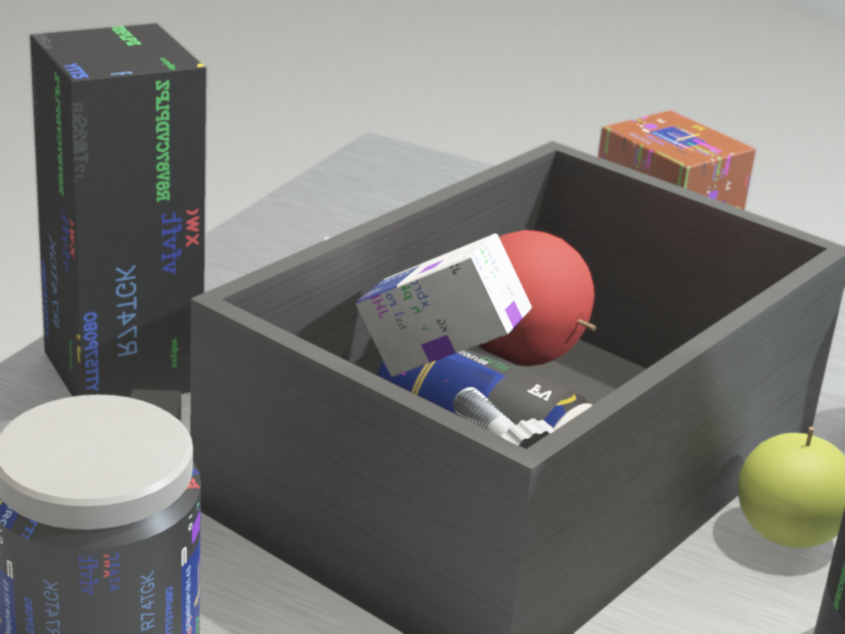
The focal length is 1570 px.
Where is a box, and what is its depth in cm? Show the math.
Pixel: (444, 306)
Edges: (372, 336), (517, 277)
Size in pixels = sqrt((517 - 372)^2 + (336 - 277)^2) = 157 px
Actual size: about 7.9 cm
Distance from the camera = focal length * actual size / size in pixels = 1570 * 7.9 / 157 = 79.0 cm
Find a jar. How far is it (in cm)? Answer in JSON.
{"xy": [98, 520], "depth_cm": 61.6}
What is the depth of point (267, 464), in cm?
74.8
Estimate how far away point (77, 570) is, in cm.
62.2
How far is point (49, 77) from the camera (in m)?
0.809
